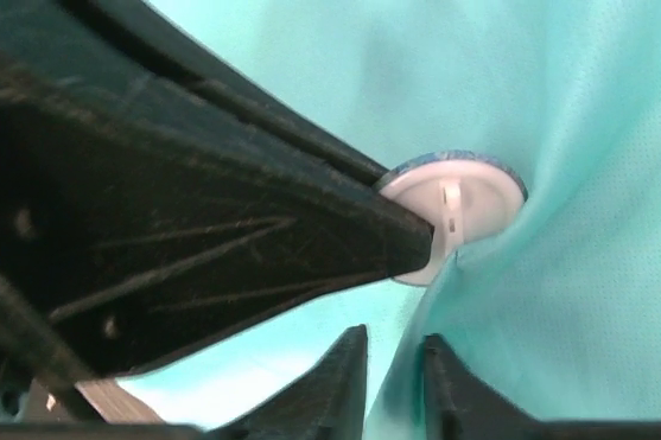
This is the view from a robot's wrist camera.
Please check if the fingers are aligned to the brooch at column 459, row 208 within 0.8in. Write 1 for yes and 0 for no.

0

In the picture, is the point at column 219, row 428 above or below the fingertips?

below

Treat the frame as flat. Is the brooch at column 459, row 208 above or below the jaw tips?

above

